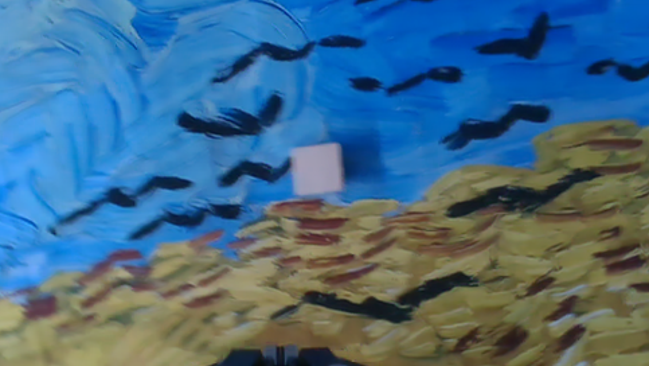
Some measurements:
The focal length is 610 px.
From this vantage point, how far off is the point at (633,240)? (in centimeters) 40.9 centimeters.
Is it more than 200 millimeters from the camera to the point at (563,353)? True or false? True.
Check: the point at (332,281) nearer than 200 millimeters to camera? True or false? False.
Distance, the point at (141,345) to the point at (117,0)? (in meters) 0.229 meters.
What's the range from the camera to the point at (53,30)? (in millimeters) 389 millimeters.
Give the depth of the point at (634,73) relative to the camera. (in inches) 15.7 inches.
